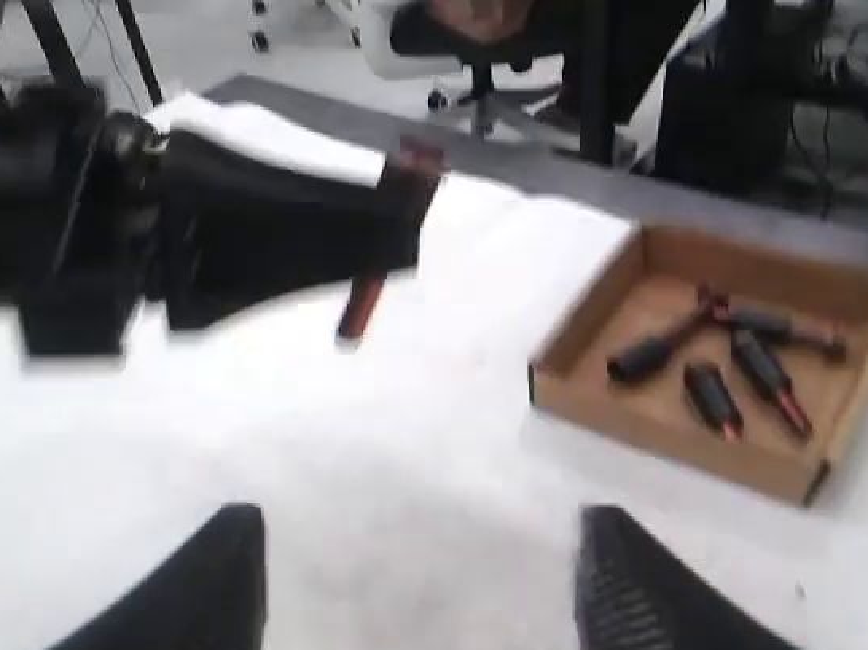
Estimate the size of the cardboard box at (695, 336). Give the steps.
Real size ≈ 15.5 cm
Edges: (581, 296), (866, 398)
Size in the image = √((866 − 581)² + (398 − 296)²) = 303 px
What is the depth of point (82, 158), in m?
0.200
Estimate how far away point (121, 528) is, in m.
0.414
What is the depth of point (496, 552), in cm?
38.1
